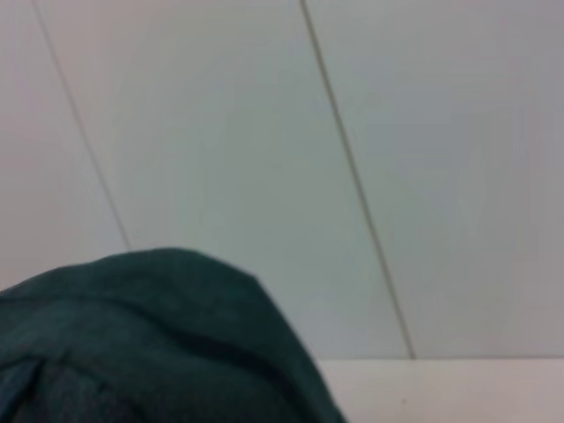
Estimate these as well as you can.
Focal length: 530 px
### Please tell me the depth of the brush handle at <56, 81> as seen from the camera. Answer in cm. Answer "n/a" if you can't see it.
n/a

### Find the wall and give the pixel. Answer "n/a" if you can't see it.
<221, 132>

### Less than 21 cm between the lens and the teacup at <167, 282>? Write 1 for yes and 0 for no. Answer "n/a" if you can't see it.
n/a

